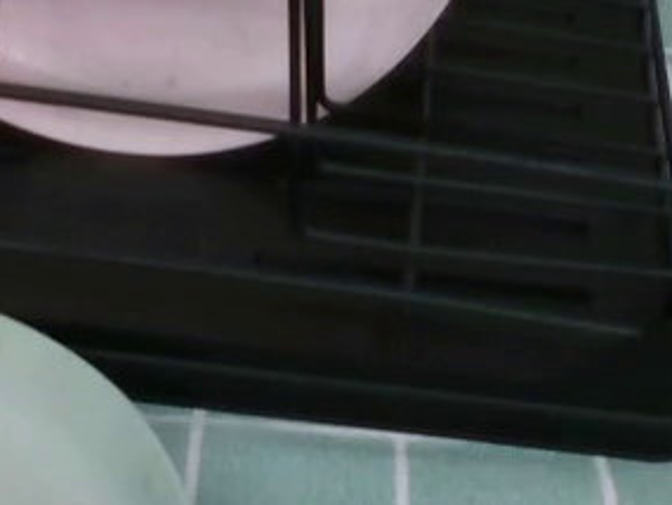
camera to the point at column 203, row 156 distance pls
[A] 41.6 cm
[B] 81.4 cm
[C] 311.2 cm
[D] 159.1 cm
A
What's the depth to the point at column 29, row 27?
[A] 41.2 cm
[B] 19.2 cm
A
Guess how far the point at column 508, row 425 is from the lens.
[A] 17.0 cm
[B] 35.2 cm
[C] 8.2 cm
B
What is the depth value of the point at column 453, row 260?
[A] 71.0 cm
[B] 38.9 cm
B
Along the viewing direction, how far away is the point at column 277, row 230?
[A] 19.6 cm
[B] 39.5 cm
B
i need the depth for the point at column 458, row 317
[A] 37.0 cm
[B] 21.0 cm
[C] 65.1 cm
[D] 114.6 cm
A
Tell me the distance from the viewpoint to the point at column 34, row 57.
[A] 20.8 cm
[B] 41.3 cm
B
